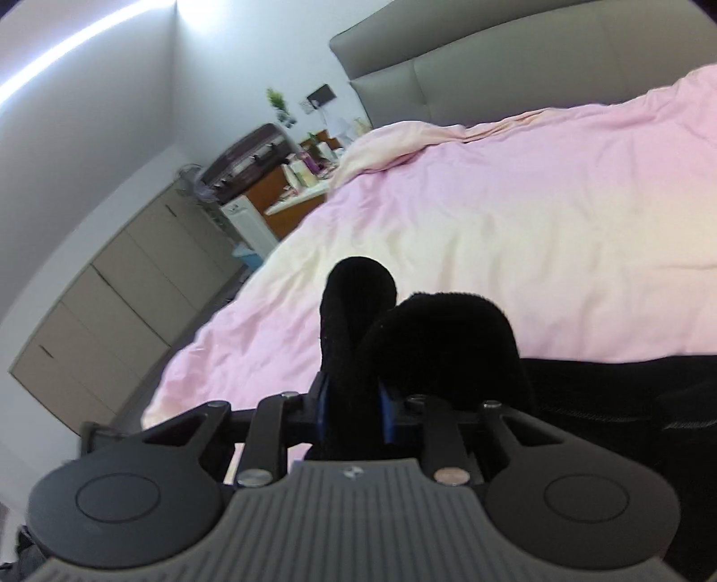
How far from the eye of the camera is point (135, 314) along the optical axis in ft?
8.030

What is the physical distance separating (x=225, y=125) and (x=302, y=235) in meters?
1.849

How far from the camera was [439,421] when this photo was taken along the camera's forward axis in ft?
0.261

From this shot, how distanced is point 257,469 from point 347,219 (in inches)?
26.51

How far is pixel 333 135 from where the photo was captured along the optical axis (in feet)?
4.637

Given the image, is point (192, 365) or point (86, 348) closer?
point (192, 365)

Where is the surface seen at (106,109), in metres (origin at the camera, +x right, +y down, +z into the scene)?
(-1.765, -1.355, 1.566)

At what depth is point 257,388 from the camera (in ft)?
1.528

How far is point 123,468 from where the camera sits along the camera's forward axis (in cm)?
5.0

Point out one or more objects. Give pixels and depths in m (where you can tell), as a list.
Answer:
- grey headboard (470,57): 0.737 m
- pants (425,331)
- cluttered desk (291,188): 1.599 m

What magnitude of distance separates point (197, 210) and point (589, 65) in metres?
3.067

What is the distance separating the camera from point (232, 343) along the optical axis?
1.900ft

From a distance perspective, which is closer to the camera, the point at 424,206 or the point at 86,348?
the point at 424,206

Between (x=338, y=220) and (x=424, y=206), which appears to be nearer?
(x=424, y=206)

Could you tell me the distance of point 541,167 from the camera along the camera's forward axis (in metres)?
0.446

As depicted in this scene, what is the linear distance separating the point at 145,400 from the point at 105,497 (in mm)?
3040

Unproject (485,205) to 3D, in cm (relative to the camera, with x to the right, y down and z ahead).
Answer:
(19.7, -14.5, 46.5)

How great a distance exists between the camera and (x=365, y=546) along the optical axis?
0.129 ft
